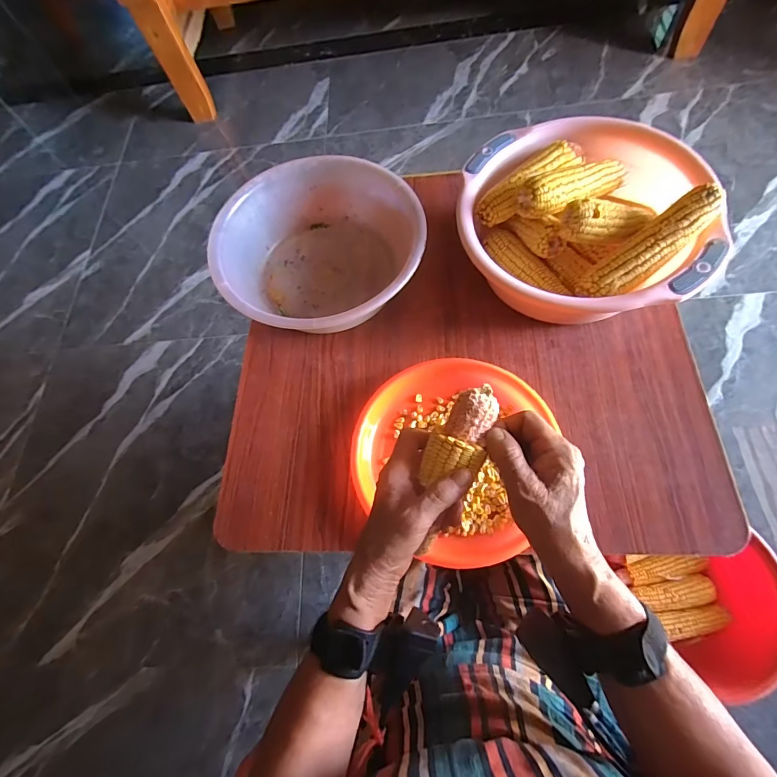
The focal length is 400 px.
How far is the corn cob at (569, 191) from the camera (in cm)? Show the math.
Endpoints: (516, 204), (625, 171)
True span ≈ 13.9 cm
Span in pixels = √((625 − 516)² + (204 − 171)²) = 114 px
Depth = focal length × true span ÷ span in pixels = 400 × 13.9 ÷ 114 = 48.8 cm
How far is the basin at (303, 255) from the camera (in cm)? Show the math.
Endpoints: (206, 245), (426, 243)
True span ≈ 30.8 cm
Span in pixels = √((426 − 206)² + (245 − 243)²) = 220 px
Depth = focal length × true span ÷ span in pixels = 400 × 30.8 ÷ 220 = 56.0 cm
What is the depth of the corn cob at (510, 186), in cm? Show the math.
Endpoints: (480, 223), (577, 147)
True span ≈ 16.0 cm
Span in pixels = √((577 − 480)² + (223 − 147)²) = 123 px
Depth = focal length × true span ÷ span in pixels = 400 × 16.0 ÷ 123 = 52.0 cm
